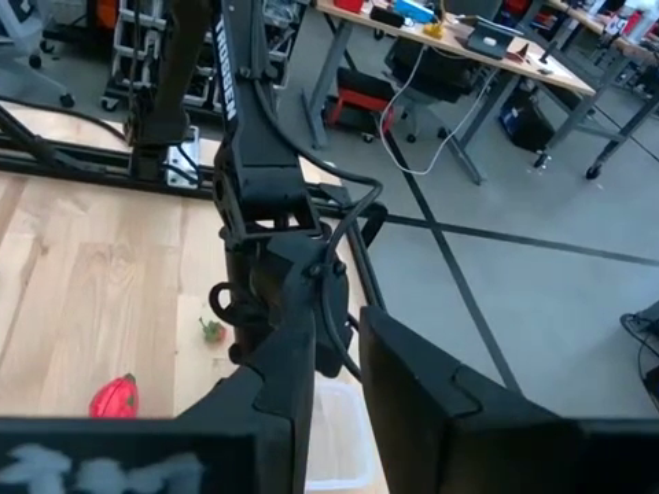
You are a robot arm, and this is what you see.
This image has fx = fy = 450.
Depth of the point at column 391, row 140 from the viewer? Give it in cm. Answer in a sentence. The distance between the lens and the point at column 391, row 140 is 323.7 cm.
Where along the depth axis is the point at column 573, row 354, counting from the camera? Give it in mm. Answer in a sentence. The point at column 573, row 354 lies at roughly 2274 mm from the camera.
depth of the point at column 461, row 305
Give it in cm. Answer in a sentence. The camera sees the point at column 461, row 305 at a depth of 222.2 cm.
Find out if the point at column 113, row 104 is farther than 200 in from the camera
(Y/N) N.
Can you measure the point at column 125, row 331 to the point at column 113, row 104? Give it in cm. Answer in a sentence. The 3D distance between the point at column 125, row 331 and the point at column 113, row 104 comes to 211.5 cm.
